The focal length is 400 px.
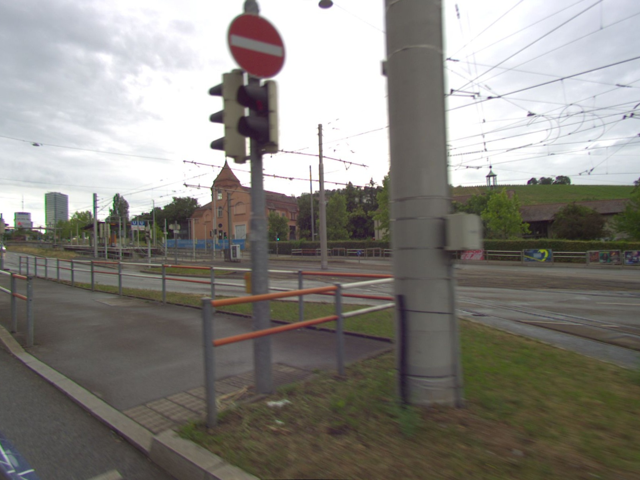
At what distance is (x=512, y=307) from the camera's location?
31.0 feet

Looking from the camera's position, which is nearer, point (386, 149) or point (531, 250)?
point (386, 149)

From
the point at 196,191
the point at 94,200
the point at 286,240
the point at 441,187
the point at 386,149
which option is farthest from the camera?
the point at 286,240

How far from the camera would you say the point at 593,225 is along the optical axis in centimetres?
4558

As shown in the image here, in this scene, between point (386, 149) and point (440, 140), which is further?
point (386, 149)

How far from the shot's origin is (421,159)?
3.27 meters

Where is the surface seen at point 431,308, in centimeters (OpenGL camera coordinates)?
(265, -158, -963)

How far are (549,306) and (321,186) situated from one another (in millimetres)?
17592

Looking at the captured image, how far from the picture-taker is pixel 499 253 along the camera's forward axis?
1383 inches

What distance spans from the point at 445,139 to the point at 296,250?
170ft

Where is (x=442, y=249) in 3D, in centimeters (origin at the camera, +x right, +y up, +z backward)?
(99, -8, -323)

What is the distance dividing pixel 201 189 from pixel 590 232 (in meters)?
44.3

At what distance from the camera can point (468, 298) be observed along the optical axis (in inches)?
441

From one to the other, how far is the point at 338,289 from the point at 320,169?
514 inches

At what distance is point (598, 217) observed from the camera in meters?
47.4

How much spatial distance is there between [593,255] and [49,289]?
32.4 metres

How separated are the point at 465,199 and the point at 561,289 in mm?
49150

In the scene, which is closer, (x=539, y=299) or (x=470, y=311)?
(x=470, y=311)

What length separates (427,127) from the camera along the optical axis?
3.29 metres

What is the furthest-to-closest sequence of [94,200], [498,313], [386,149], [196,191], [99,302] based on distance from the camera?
1. [94,200]
2. [196,191]
3. [99,302]
4. [498,313]
5. [386,149]

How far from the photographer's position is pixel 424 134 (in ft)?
10.7

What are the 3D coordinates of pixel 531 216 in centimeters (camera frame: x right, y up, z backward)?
(2961, 321, -5680)

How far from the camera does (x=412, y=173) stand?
329cm
